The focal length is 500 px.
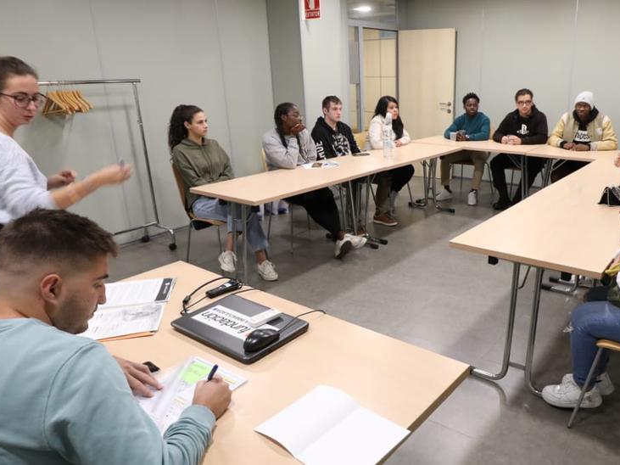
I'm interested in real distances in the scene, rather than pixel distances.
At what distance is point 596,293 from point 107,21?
4210 mm

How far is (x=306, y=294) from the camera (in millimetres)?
3579

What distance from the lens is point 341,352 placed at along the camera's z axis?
1398mm

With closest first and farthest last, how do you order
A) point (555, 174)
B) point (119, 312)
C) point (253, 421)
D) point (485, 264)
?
point (253, 421) → point (119, 312) → point (485, 264) → point (555, 174)

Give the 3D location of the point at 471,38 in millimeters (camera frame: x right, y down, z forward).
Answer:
(2094, -2512, 6276)

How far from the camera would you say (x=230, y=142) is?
5.43 meters

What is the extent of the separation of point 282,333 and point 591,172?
3.27 m

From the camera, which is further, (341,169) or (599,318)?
(341,169)

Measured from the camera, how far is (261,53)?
5583 mm

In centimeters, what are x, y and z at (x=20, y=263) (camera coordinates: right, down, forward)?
(-49, 5, 97)

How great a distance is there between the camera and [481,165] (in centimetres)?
572

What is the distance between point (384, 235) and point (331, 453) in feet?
12.6

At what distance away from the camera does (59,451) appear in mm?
849

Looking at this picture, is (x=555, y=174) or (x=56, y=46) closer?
(x=56, y=46)

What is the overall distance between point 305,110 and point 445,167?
1.84 metres

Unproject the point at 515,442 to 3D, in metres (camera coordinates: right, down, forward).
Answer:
(0.85, 0.87, 1.98)

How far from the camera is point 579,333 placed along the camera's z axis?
1.92m

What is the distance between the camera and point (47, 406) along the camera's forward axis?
2.70 feet

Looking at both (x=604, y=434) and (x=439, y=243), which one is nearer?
(x=604, y=434)

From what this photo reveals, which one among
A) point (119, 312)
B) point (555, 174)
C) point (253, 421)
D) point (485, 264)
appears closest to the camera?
point (253, 421)

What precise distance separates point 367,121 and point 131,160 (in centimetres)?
351

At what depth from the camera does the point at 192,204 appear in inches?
157

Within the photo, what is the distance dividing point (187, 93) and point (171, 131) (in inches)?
46.2
